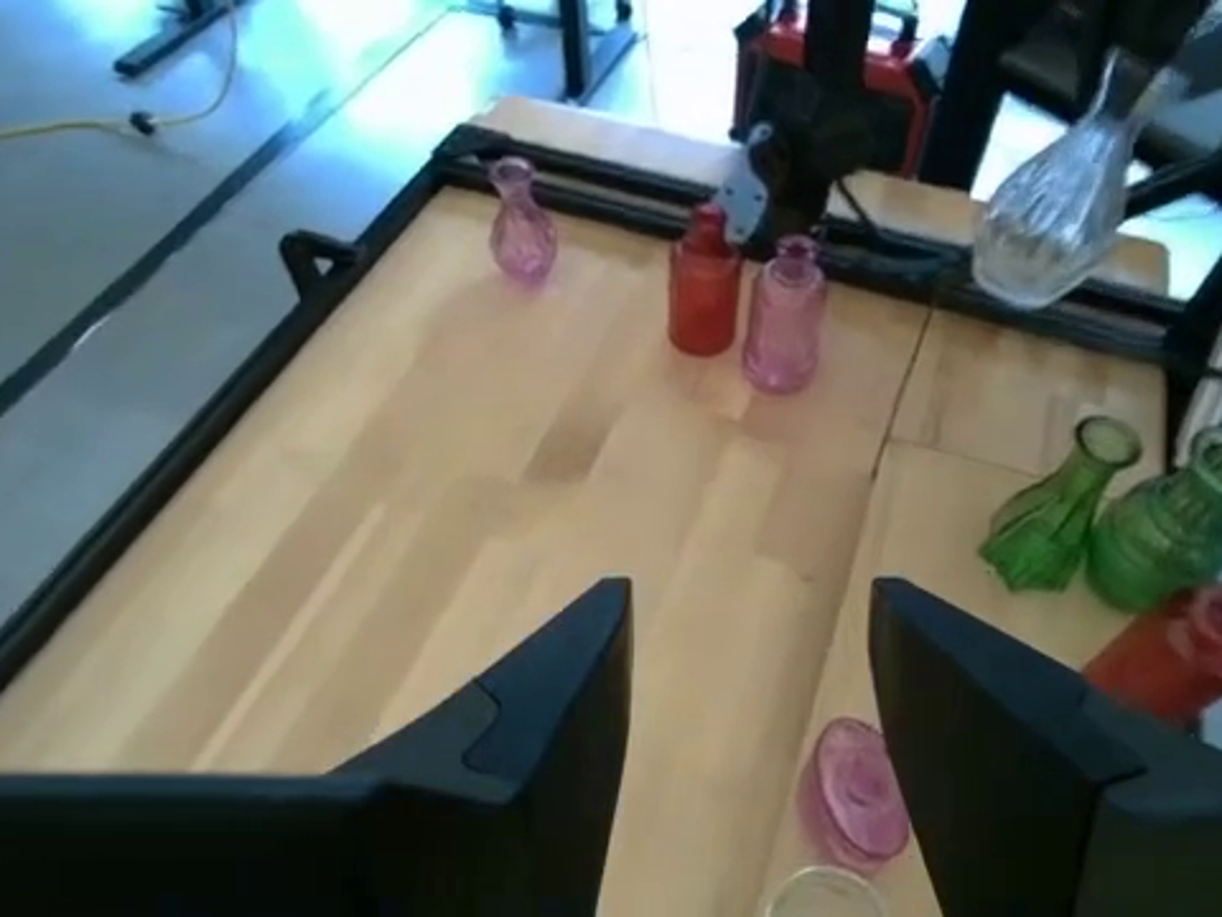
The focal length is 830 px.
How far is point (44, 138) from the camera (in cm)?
231.6
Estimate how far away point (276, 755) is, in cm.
51.3
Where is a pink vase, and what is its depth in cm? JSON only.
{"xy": [520, 233], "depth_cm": 72.8}
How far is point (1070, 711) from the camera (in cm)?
6.9
